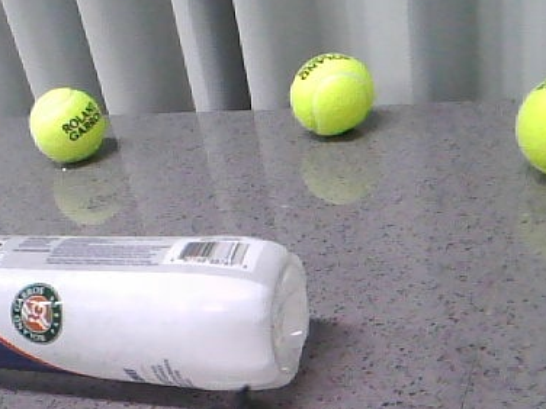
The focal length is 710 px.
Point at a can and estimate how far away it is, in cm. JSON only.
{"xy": [204, 314], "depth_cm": 31.3}
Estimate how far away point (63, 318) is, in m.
0.34
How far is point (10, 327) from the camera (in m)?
0.35
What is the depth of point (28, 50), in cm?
80.1
